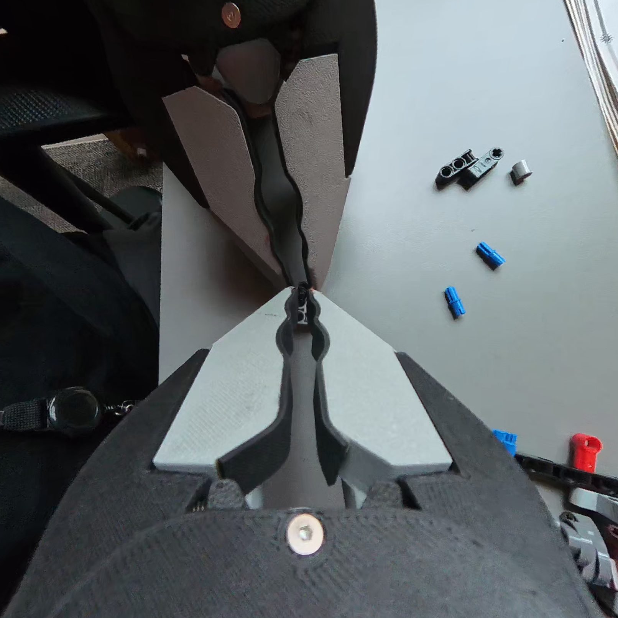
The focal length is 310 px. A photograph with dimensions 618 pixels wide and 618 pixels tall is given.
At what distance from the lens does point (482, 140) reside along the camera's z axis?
0.605 feet

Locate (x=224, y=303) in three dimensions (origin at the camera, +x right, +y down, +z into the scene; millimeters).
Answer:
(-50, -3, 180)

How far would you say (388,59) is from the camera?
7.87 inches

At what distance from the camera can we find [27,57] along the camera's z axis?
23.9cm

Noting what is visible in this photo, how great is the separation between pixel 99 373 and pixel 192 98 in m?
0.187

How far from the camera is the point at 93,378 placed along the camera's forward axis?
0.206m

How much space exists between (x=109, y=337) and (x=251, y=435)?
211mm

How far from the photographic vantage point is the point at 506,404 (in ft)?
0.514

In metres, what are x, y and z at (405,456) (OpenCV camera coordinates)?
(0.020, 0.032, 0.065)

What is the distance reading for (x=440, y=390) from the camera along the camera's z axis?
3.24 inches

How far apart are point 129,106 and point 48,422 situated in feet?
0.573

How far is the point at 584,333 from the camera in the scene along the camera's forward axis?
0.160 metres

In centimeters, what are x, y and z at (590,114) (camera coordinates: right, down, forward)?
(15.7, -10.8, 18.2)

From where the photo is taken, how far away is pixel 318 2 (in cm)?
10.3

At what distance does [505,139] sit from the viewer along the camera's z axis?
18.3 cm

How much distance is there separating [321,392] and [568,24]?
0.266 metres

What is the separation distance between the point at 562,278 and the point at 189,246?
0.684 ft

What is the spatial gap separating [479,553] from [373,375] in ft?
0.148
